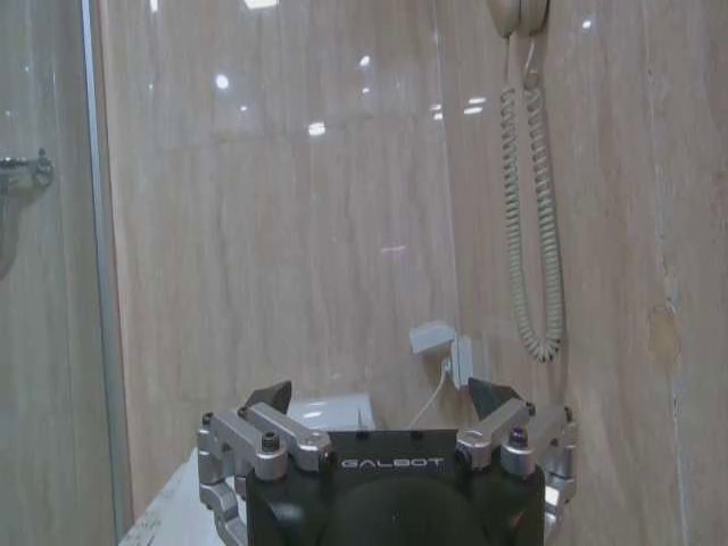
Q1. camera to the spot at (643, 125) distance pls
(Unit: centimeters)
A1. Depth: 30.0 centimeters.

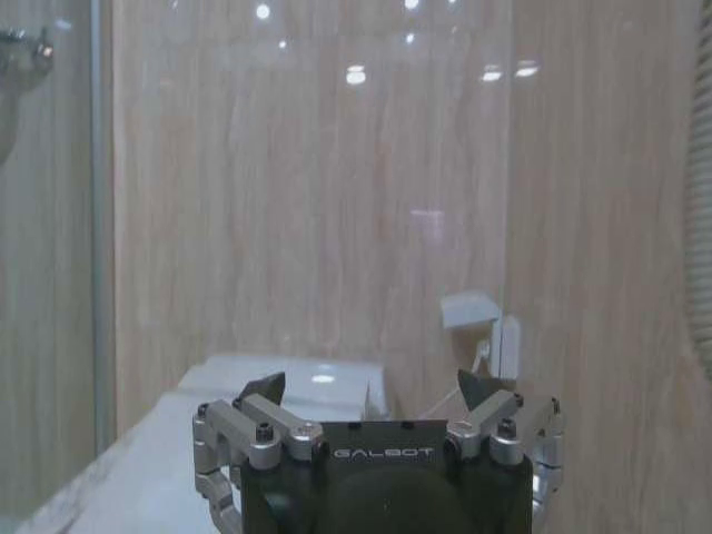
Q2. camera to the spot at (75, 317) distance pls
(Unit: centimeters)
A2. Depth: 96.2 centimeters.

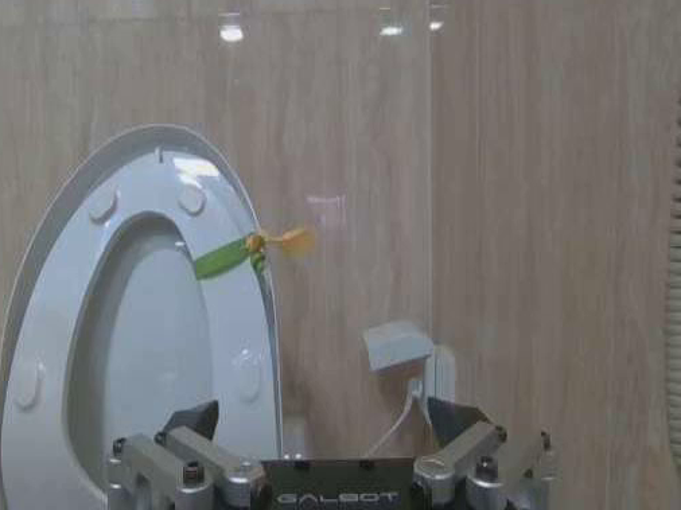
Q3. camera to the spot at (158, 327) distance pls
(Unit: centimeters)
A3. Depth: 61.0 centimeters.

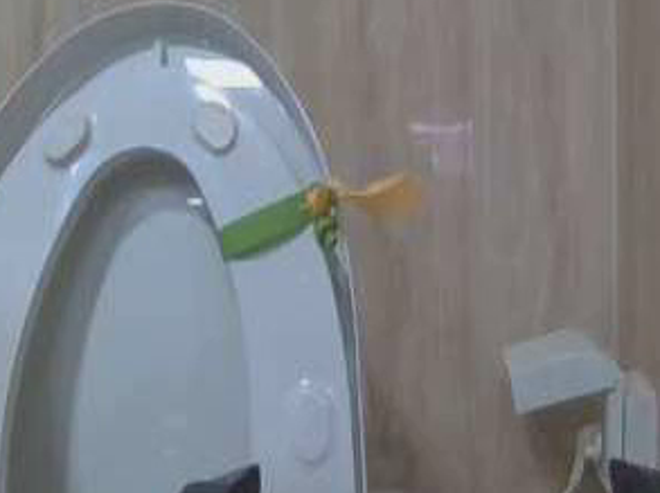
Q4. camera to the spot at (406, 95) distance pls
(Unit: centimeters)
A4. Depth: 90.0 centimeters.

